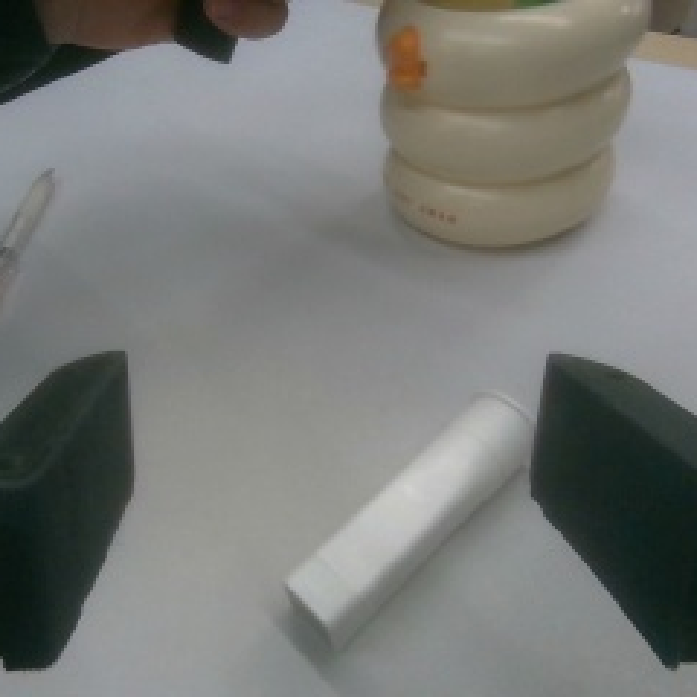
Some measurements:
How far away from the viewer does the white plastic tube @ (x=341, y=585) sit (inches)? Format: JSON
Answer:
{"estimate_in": 6.6}
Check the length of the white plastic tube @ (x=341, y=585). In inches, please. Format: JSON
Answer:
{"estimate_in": 3.5}
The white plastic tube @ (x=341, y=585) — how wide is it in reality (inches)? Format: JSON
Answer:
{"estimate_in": 0.8}
